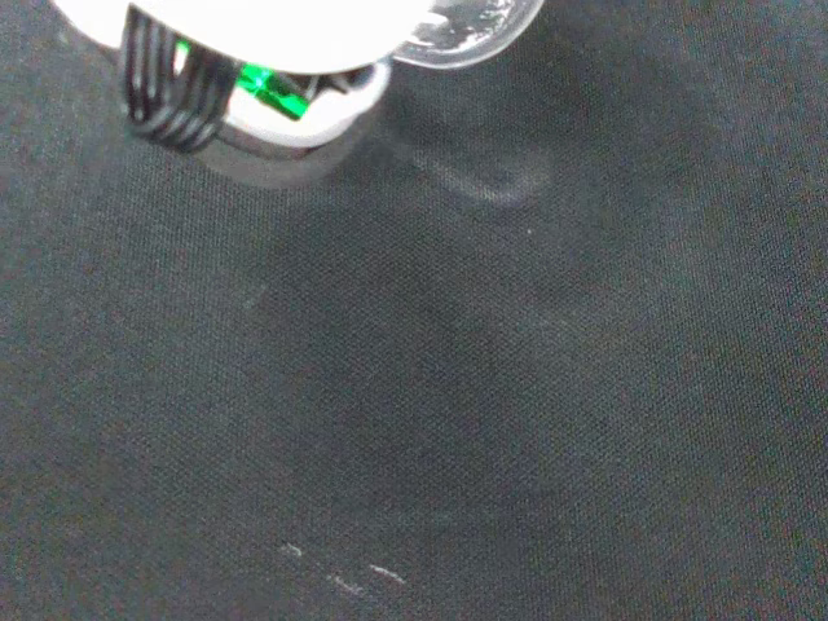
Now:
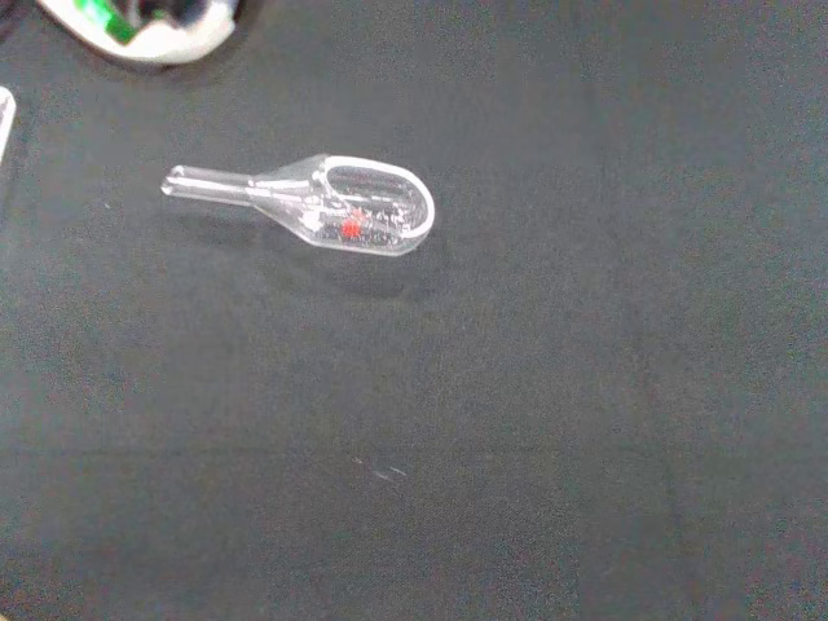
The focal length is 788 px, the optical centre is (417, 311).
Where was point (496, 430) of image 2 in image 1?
[588, 461]
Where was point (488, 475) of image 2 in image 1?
[573, 570]
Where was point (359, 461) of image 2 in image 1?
[283, 541]
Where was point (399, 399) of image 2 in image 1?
[376, 390]
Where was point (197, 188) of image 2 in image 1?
out of view
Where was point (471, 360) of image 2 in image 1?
[534, 301]
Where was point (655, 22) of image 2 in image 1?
out of view
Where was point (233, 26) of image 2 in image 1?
out of view
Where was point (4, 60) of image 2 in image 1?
out of view
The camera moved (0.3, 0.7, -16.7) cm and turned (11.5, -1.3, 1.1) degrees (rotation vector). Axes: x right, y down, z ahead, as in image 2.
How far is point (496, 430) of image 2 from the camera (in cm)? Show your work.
Same point in image 1: (588, 461)
Lens distortion: small
Corrected for the turn = (588, 461) rotated by (-11.5, 1.3, -1.1) degrees = (623, 631)
Shift in y = 631 - 430 = 201 px
Pixels from centre = 631 - 311 = 320 px
Depth = (focal length · move down - pixels from centre · move ahead) / shift = (788 · 0.7 - 320 · (-16.7)) / 201 = (551.6 - (-5344)) / 201 = 5895.6 / 201 = 29.3 cm
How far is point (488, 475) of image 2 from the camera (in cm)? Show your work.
Same point in image 1: (573, 570)
Lens distortion: small
Corrected for the turn = (573, 570) rotated by (-11.5, 1.3, -1.1) degrees = (614, 759)
Shift in y = 759 - 475 = 284 px
Pixels from centre = 759 - 311 = 448 px
Depth = (focal length · move down - pixels from centre · move ahead) / shift = (788 · 0.7 - 448 · (-16.7)) / 284 = (551.6 - (-7481.6)) / 284 = 8033.2 / 284 = 28.3 cm
